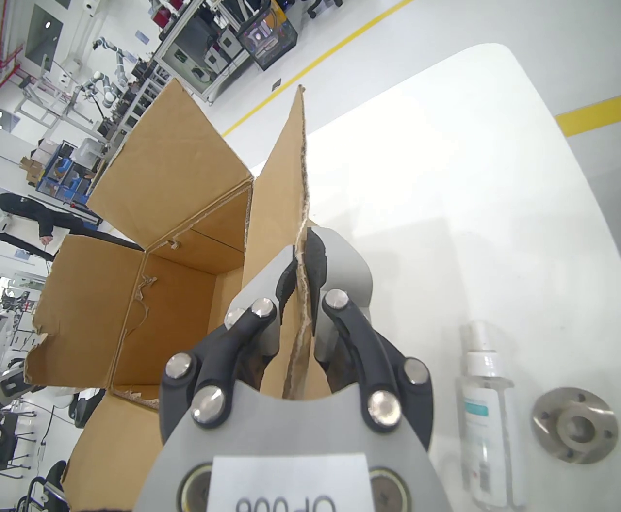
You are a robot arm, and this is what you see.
(1) For this photo, is the small spray bottle at (487, 417) or pixel (214, 175) closer to the camera?
Solution: the small spray bottle at (487, 417)
(2) What depth does the camera see pixel (252, 9) at?
Solution: 2.2 m
(3) How far back from the lens is pixel (113, 120)?
Solution: 4.1 m
(4) Distance, the small spray bottle at (487, 417) to pixel (64, 200)?
Solution: 6.7 m
